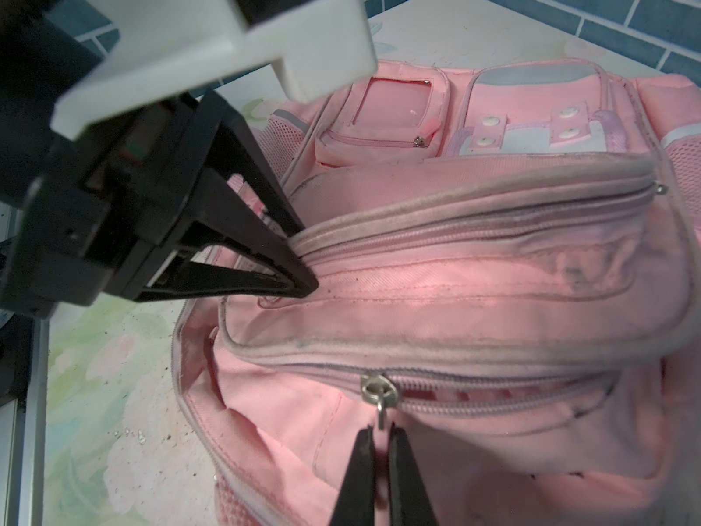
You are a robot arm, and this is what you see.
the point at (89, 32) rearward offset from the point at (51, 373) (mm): 170
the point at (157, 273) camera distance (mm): 111
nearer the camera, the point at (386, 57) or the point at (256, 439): point at (256, 439)
